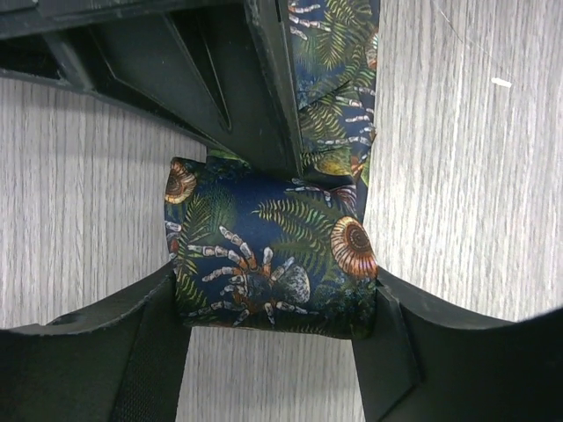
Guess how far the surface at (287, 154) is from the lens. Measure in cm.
12.4
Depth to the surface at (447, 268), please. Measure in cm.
15.8
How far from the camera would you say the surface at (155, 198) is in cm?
15.7
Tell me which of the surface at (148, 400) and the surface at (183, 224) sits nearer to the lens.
surface at (148, 400)
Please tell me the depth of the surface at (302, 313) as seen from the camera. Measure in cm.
10.5
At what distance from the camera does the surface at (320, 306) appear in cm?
10.4
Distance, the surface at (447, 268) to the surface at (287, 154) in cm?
9.4
